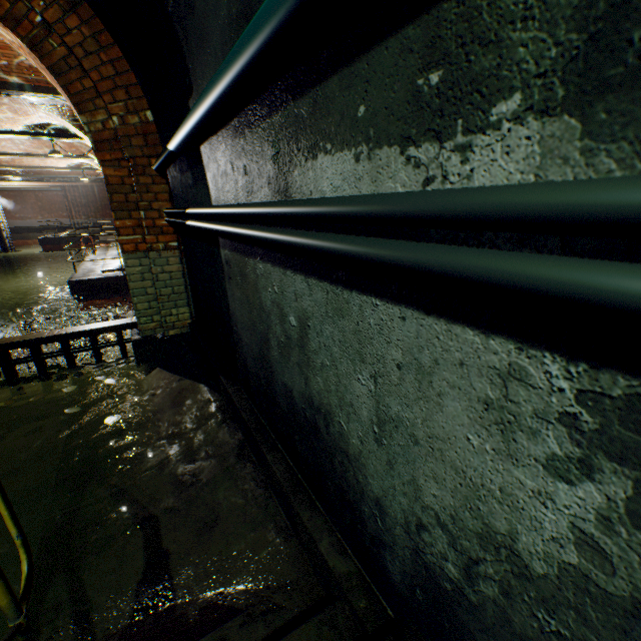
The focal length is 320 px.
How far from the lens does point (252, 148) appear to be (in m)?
1.43

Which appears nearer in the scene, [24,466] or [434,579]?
[434,579]

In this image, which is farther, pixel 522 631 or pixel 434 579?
pixel 434 579

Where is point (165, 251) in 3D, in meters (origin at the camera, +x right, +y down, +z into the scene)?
(-1.92, -0.85, 3.97)

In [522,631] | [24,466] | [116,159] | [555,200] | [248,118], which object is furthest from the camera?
[116,159]

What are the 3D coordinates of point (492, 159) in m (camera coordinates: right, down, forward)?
(0.29, -0.27, 0.54)

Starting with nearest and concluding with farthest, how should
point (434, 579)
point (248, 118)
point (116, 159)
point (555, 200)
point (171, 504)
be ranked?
1. point (555, 200)
2. point (434, 579)
3. point (248, 118)
4. point (171, 504)
5. point (116, 159)

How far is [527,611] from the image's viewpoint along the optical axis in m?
0.67

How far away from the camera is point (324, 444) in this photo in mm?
1432

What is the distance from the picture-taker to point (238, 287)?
7.07ft

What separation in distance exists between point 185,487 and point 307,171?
7.48 feet

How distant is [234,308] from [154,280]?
2.21 metres

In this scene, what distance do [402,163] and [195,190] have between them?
8.02 ft

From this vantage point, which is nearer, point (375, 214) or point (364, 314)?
point (375, 214)

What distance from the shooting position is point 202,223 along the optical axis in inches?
83.8

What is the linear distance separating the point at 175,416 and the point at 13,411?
229cm

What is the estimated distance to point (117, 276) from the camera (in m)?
10.4

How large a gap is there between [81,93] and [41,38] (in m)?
0.47

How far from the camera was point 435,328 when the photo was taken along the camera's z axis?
2.41 ft

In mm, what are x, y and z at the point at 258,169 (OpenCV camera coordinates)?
(-274, -671, 1426)

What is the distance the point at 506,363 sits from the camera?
1.97 feet

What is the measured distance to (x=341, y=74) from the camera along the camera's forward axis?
2.68ft

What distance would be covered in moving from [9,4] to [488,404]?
16.1 ft
